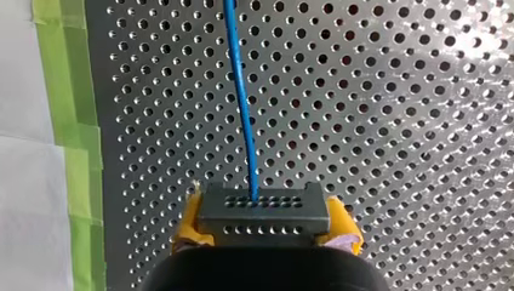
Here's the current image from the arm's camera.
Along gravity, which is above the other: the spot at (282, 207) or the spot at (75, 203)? the spot at (282, 207)
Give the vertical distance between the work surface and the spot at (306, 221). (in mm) 229mm
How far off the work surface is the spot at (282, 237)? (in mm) 229mm
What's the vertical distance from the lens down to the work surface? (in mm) 329mm
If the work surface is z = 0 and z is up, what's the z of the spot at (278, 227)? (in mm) 229mm
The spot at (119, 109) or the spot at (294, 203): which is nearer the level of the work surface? the spot at (119, 109)
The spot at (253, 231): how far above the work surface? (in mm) 230mm
